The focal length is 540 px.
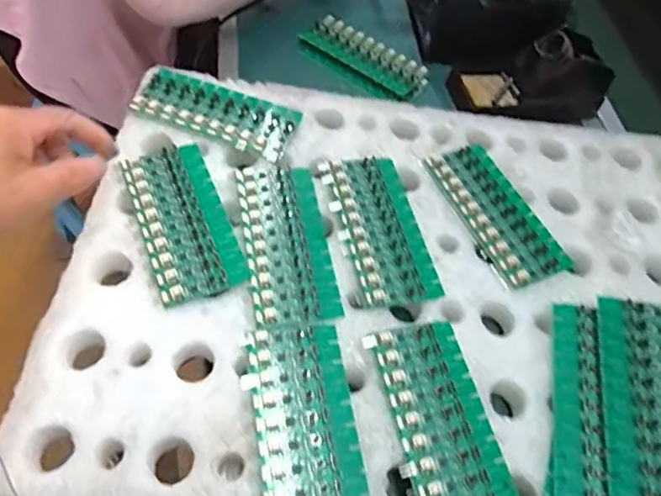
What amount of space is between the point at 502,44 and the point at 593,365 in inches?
14.10

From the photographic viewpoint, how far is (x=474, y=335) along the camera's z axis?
388 millimetres

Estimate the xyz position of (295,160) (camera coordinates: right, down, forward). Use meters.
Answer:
(-0.029, -0.074, 0.453)

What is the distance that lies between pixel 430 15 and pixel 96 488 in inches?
21.26

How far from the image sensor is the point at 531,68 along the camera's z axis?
1.781 feet

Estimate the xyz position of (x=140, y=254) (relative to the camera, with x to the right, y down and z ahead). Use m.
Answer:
(-0.135, 0.004, 0.381)

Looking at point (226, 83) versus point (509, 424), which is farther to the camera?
point (226, 83)

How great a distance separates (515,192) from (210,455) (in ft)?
1.057

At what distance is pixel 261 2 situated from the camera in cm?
60.4

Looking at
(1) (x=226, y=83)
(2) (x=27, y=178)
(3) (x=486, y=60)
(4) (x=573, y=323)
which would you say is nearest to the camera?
(2) (x=27, y=178)

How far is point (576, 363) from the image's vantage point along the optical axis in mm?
367

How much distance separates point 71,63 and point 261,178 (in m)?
0.470

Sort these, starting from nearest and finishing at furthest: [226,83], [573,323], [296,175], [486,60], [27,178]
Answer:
[27,178], [573,323], [296,175], [226,83], [486,60]

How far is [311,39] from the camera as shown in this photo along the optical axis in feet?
1.939

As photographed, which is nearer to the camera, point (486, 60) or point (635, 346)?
point (635, 346)

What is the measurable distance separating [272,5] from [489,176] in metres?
0.333

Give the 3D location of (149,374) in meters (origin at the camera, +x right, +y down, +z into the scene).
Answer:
(-0.116, 0.081, 0.342)

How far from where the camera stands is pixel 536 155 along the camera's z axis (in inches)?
19.55

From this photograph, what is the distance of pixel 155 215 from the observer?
1.308ft

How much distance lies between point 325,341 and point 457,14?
38.9 cm

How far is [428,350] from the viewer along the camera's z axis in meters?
0.368

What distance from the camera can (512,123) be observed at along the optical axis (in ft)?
1.696

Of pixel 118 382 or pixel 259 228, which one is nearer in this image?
pixel 118 382
